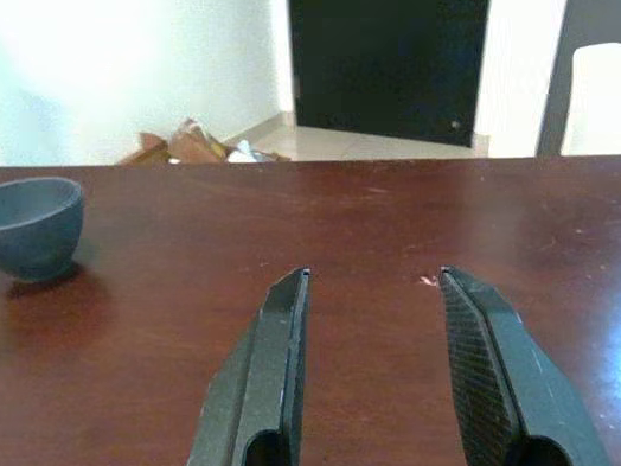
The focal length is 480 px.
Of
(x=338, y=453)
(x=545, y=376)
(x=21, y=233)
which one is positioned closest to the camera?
(x=545, y=376)

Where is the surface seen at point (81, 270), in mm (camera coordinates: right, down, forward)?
(-180, 30, 380)

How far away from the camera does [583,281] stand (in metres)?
0.338

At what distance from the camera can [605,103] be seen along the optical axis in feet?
3.391

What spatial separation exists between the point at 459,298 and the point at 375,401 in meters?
0.178

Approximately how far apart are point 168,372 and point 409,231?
22.8cm

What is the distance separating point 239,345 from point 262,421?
0.057ft

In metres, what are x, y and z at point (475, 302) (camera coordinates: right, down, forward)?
(0.031, 0.013, 0.088)

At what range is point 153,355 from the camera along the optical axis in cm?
29.9

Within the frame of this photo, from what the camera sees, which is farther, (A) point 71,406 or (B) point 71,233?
(B) point 71,233

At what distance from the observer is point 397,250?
1.269 feet

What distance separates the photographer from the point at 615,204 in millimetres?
435

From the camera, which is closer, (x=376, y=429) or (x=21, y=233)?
(x=376, y=429)

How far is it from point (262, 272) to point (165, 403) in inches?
5.10

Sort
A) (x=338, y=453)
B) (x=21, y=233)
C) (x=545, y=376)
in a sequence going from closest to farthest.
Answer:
(x=545, y=376) → (x=338, y=453) → (x=21, y=233)

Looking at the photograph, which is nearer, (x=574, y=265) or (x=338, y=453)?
(x=338, y=453)

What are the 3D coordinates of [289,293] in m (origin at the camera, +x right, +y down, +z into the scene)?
(-0.004, 0.012, 0.094)

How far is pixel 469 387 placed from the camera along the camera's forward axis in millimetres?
85

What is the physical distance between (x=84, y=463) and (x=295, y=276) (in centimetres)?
19.9

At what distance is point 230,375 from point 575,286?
1.075 feet

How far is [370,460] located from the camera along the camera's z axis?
0.225 m

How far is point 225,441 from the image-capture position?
0.219 ft

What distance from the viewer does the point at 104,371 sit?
0.289 metres
